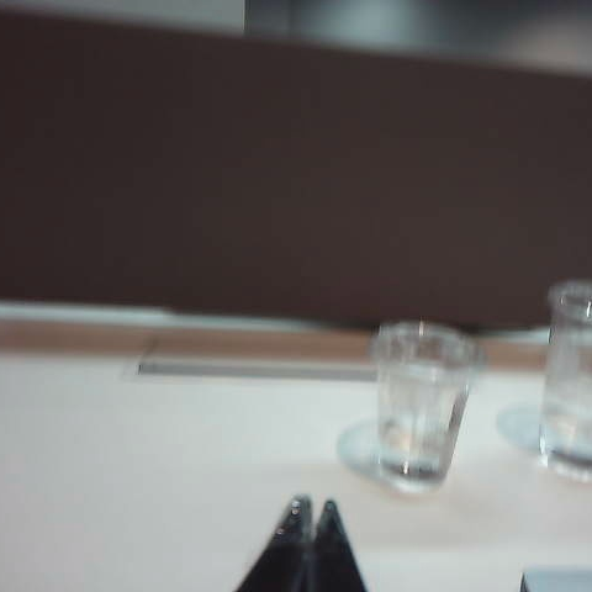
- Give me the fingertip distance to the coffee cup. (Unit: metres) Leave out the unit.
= 0.347
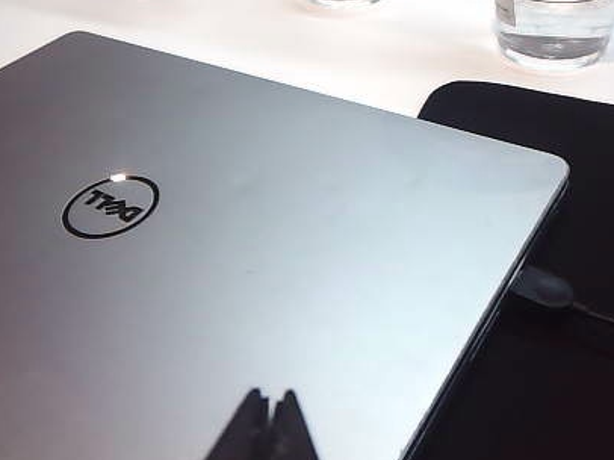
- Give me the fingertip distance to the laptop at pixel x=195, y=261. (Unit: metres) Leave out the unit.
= 0.176
